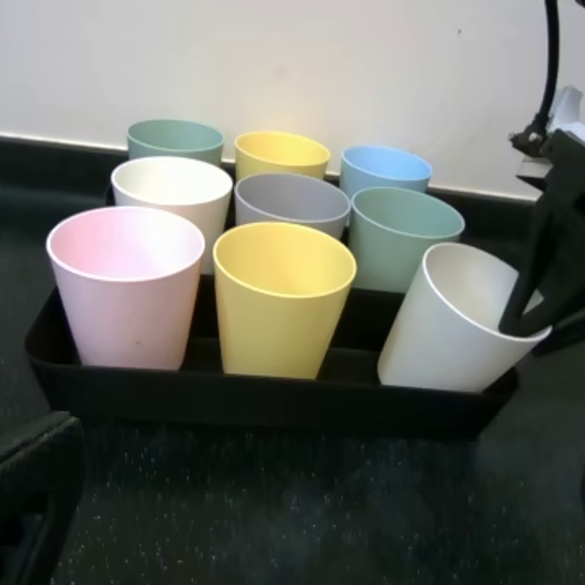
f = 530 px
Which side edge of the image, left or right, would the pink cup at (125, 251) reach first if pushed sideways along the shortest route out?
Left
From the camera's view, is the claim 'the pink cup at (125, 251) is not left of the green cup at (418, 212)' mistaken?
Yes
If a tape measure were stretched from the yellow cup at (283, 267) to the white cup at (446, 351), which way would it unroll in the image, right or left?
Right
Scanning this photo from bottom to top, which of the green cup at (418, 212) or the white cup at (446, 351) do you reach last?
The green cup
